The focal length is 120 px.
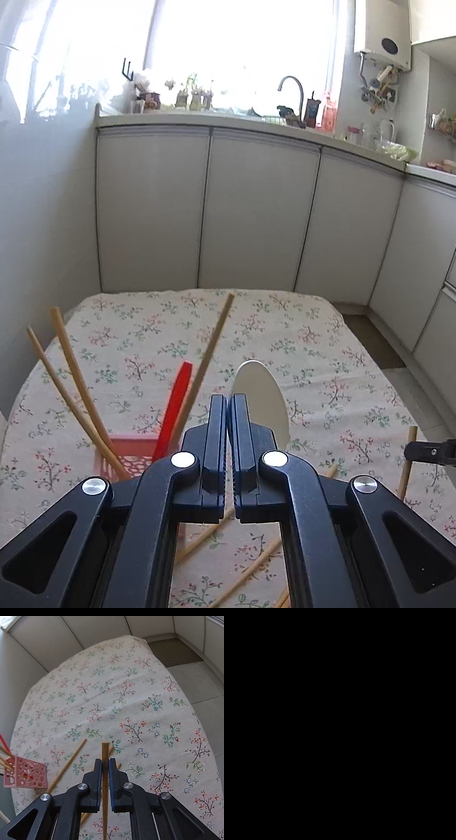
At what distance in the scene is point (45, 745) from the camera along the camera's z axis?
12.45 inches

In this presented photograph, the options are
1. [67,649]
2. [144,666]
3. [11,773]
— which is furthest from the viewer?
[67,649]

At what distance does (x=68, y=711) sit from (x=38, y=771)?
191 millimetres

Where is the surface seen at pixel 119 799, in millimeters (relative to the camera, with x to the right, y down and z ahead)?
(5, 48, 71)

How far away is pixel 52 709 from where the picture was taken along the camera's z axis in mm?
376

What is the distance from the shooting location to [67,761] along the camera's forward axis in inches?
10.40

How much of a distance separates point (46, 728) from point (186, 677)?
792 mm

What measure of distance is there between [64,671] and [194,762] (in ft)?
1.77

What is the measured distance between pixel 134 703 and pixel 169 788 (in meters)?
0.19

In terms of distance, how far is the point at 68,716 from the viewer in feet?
1.09

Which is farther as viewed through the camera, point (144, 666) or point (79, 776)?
point (144, 666)

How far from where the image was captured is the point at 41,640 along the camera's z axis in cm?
63.8

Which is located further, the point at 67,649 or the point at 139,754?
the point at 67,649

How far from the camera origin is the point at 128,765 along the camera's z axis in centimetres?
22.3

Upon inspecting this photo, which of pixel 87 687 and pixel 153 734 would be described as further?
pixel 87 687

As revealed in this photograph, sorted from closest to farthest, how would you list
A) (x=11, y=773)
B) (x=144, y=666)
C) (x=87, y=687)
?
(x=11, y=773), (x=144, y=666), (x=87, y=687)

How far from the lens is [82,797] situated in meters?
0.07

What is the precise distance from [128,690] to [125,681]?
1.43 inches

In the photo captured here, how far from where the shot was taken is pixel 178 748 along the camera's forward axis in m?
0.20

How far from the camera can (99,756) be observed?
9.79 inches

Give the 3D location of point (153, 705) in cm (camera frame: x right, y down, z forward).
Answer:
(9.1, -4.8, 25.1)

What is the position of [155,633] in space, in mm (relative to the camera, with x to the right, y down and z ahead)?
(373, -792, 741)

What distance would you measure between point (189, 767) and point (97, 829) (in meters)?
0.22
